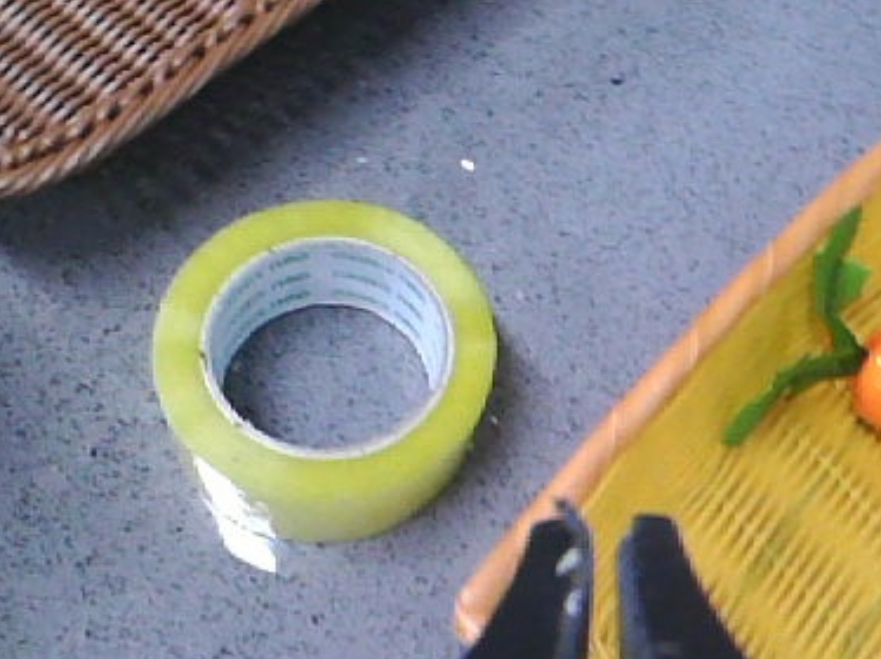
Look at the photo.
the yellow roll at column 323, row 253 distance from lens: 0.40 meters.
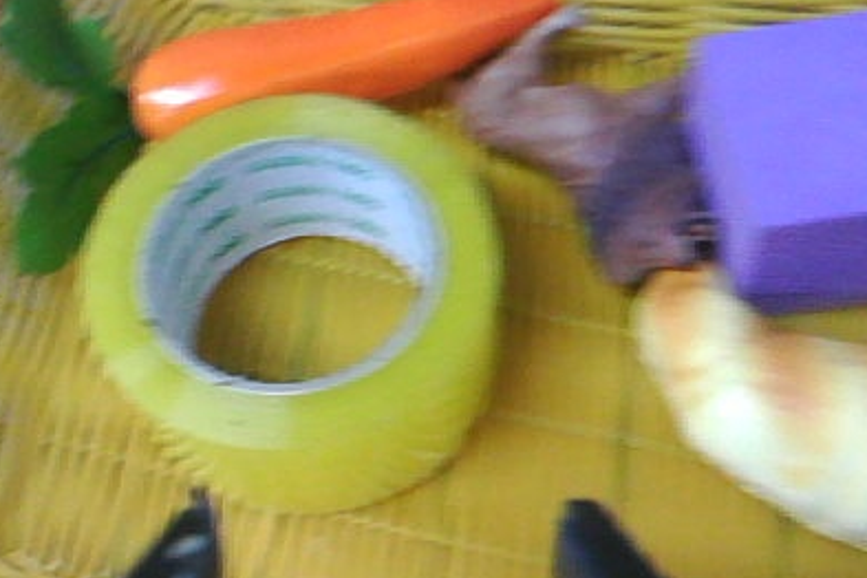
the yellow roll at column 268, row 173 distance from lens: 0.32 meters.
